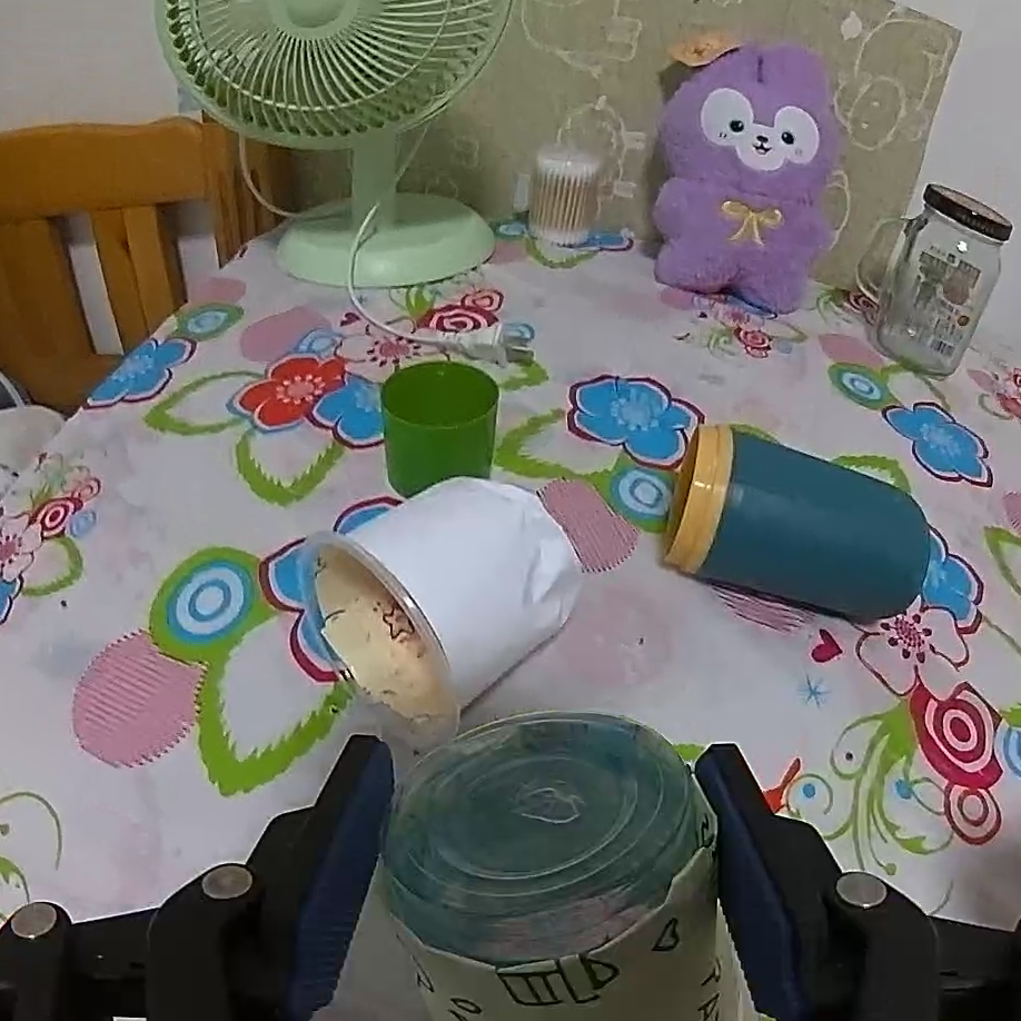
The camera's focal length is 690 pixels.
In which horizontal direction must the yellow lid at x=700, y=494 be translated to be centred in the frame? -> Left
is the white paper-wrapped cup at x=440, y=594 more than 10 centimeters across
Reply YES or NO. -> NO
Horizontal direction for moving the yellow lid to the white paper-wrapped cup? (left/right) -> Left
